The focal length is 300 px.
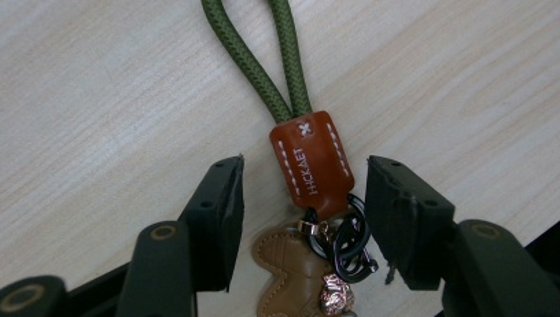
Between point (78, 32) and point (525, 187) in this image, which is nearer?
point (78, 32)

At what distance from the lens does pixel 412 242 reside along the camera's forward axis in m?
0.072

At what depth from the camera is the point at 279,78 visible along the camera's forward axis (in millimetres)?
119

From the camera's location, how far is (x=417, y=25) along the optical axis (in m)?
0.121

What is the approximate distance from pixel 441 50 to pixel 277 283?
0.387 ft

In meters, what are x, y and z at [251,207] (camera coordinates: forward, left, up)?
(0.124, 0.012, -0.021)

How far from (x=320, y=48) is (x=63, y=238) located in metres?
0.128

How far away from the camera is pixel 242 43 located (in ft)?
0.364

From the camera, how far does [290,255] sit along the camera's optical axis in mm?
118

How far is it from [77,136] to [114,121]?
15mm

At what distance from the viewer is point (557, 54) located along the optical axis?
0.127 meters

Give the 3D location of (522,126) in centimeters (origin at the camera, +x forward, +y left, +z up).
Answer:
(13.0, -10.7, 1.4)

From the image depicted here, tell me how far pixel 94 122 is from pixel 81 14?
0.040 m

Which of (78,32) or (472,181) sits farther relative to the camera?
(472,181)

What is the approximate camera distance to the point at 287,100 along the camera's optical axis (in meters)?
0.120

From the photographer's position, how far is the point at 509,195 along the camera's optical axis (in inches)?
5.26

